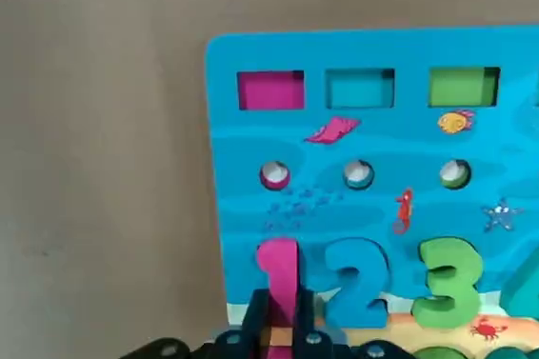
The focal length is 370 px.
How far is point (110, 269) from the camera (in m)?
0.167
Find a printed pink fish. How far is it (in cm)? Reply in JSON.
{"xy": [339, 127], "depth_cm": 13.2}
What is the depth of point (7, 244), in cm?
16.6
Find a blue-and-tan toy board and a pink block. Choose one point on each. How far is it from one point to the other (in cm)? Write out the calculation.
Blue-and-tan toy board: pixel (429, 163), depth ≈ 13.4 cm
Pink block: pixel (276, 253), depth ≈ 14.3 cm
Gap across the image ≈ 6.6 cm
Depth gap = 14.3 - 13.4 = 0.9 cm
Total distance = sqrt(gap across the image^2 + depth gap^2) = sqrt(6.6^2 + 0.9^2) = 6.7 cm
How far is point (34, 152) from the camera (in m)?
0.153
